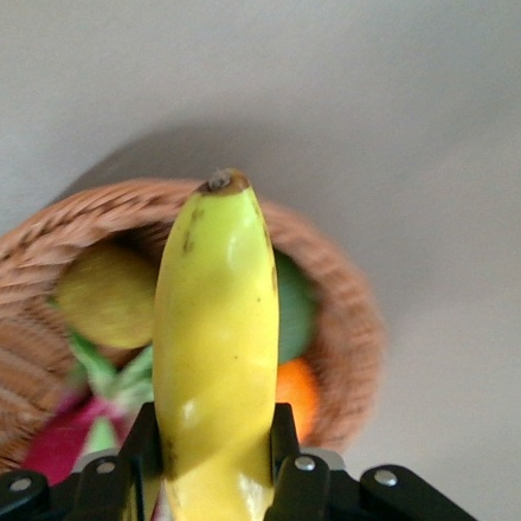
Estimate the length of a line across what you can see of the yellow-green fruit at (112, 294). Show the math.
True span ≈ 6.1 cm
Edge pixels: (90, 340), (134, 252)
Span in pixels = √((134 - 90)² + (340 - 252)²) = 98 px
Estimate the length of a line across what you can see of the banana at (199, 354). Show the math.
True span ≈ 3.5 cm
Edge pixels: (156, 353), (278, 357)
Span in pixels = √((278 - 156)² + (357 - 353)²) = 122 px
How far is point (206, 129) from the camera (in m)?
0.27
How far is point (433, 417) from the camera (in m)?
0.37
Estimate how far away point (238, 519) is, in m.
0.14
